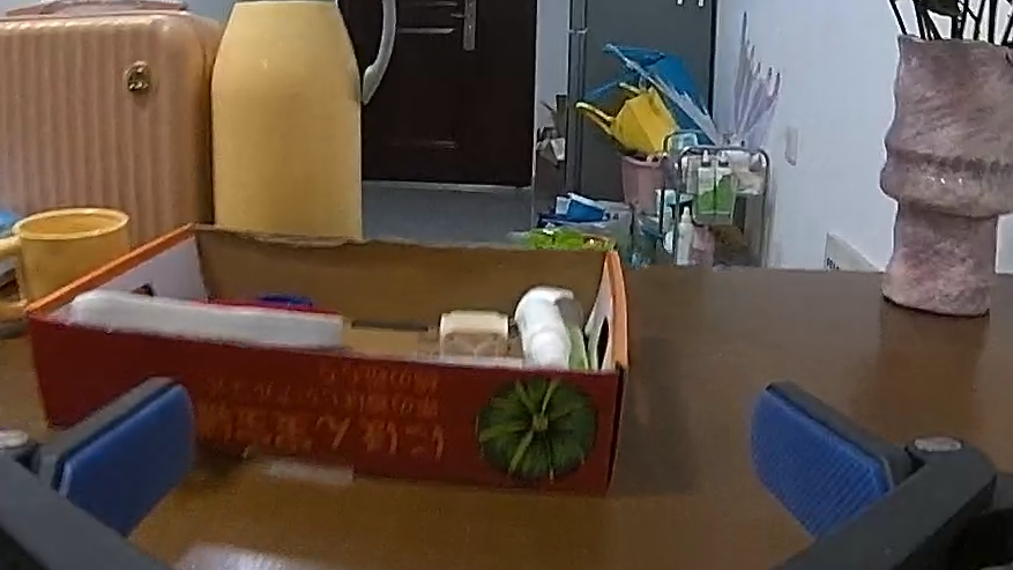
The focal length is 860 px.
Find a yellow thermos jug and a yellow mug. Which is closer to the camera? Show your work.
Yellow thermos jug: at (289, 95), depth ≈ 73.2 cm
Yellow mug: at (58, 246), depth ≈ 58.7 cm
Comparison: 58.7 < 73.2
Closer: yellow mug
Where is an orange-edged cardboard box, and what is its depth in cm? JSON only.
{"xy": [372, 402], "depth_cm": 41.2}
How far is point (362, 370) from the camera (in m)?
0.408
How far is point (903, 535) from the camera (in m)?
0.068
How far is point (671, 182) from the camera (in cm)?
243.8
